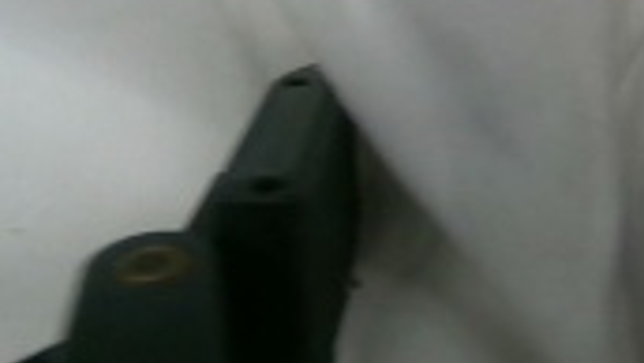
<question>From this vantage point, how far off is the point at (570, 192)? (Unit: m)</question>
<answer>0.088 metres</answer>
<question>Report the depth value at the point at (200, 24). (Unit: m)</question>
<answer>0.122 metres</answer>
<question>Estimate the distance between the camera and the cloth at (533, 110). (Unit: m)</question>
<answer>0.091 metres</answer>
<question>depth from camera for the point at (271, 230)
(Unit: m)</question>
<answer>0.074 metres</answer>
<question>What's the range from the camera to the point at (207, 312)? (Unit: m)</question>
<answer>0.065 metres</answer>
<question>What distance separates the point at (65, 50) from the camera? (Unit: m)</question>
<answer>0.134 metres</answer>
<question>How far into the scene is the point at (331, 54), counting from the camera? (Unit: m)</question>
<answer>0.098 metres</answer>
